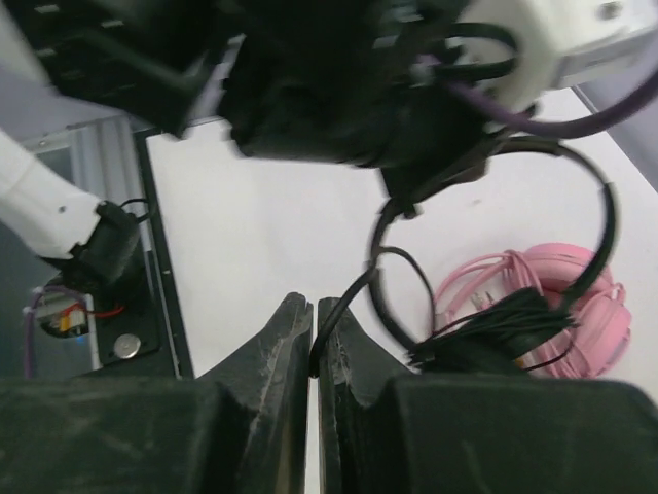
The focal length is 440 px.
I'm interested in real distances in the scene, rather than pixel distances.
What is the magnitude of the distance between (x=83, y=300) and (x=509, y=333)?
1.610ft

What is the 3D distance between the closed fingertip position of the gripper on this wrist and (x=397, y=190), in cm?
13.3

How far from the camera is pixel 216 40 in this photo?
16.1cm

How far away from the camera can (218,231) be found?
603 mm

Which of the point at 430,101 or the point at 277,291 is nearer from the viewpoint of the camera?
the point at 430,101

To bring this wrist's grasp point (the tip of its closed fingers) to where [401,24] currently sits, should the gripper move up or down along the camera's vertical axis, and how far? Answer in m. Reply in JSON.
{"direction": "up", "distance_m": 0.085}

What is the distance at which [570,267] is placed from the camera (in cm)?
48.5

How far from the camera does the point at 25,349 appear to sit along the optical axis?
1.683 ft

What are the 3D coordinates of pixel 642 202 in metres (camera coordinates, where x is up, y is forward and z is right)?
(0.065, 0.648, 0.458)

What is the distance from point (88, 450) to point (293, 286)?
0.541m

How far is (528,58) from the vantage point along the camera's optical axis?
181mm

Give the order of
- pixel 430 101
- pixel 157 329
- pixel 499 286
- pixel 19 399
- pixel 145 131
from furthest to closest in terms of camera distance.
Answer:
pixel 145 131 > pixel 499 286 > pixel 157 329 > pixel 430 101 > pixel 19 399

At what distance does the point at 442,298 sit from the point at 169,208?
39.1 centimetres

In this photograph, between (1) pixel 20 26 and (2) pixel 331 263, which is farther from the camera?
(2) pixel 331 263

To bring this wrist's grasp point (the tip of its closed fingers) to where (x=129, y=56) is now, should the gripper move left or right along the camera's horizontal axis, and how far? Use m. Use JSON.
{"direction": "left", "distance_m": 0.068}

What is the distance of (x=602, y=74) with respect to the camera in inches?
7.17

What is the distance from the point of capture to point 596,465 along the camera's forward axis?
0.099 feet

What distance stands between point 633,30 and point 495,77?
52 mm

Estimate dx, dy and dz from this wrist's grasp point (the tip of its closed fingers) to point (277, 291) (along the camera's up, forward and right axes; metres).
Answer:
(-0.039, 0.416, -0.061)

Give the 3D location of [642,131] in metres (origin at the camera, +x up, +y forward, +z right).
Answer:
(0.178, 0.681, 0.481)

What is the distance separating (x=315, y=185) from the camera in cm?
64.3

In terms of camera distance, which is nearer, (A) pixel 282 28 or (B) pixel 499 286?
(A) pixel 282 28

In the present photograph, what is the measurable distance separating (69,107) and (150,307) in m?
0.348

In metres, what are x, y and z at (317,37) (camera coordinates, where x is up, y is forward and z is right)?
(0.069, 0.145, -0.004)

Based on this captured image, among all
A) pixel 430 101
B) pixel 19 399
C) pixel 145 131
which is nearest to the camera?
pixel 19 399

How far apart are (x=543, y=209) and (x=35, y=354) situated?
2.263ft

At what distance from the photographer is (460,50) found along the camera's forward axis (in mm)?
213
